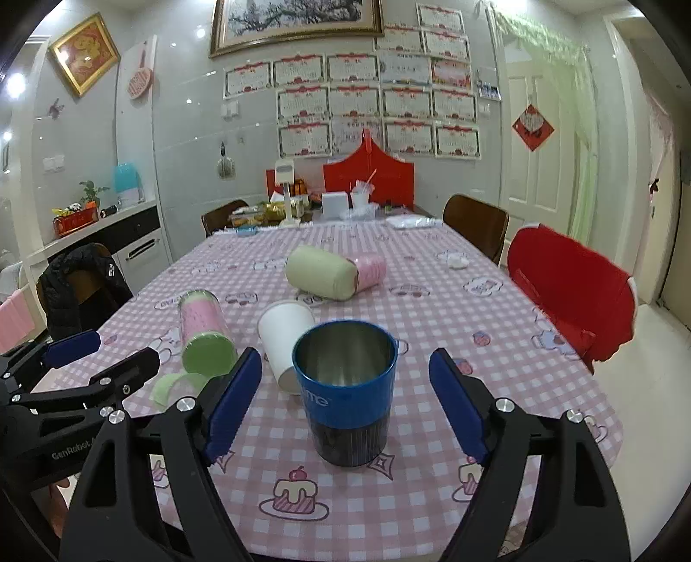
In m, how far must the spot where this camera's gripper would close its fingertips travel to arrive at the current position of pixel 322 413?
0.049

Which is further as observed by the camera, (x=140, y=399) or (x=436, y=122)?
(x=436, y=122)

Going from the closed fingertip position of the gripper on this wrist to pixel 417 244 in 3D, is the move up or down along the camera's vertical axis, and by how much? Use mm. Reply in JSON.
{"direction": "up", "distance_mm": 135}

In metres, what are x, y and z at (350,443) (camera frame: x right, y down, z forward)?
(0.005, 0.112, 0.162)

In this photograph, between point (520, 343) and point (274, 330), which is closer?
point (274, 330)

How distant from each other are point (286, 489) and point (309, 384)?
116 millimetres

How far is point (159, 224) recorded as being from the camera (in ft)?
4.440

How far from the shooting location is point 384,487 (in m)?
0.164

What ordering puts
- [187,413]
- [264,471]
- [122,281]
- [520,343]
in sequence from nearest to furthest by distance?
[187,413] → [264,471] → [520,343] → [122,281]

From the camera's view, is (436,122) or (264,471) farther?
(436,122)

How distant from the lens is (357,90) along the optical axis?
109.6 cm

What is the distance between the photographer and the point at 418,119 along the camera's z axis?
3.800 feet

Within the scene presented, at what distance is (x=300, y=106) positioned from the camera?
1135 mm

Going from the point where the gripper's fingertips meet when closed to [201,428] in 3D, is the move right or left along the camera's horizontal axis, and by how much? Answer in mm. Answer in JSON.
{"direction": "left", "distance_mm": 45}

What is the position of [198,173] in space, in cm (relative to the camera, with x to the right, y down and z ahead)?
(-83.3, -62.1, 126.9)

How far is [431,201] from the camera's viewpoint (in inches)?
53.10

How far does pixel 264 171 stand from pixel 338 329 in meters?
1.329

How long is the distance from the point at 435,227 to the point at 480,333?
542 millimetres

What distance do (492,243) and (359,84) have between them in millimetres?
1020

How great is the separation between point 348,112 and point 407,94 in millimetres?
329

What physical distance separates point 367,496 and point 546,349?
29.5cm

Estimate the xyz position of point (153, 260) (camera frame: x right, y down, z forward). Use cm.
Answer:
(-114.4, -13.2, 130.4)

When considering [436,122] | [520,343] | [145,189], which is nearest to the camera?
[520,343]

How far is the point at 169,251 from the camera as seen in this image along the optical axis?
1467 mm

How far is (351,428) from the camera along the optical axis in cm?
15.2

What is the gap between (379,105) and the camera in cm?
113.3

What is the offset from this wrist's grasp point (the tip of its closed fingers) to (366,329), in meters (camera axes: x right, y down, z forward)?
(0.015, -0.004, 0.052)
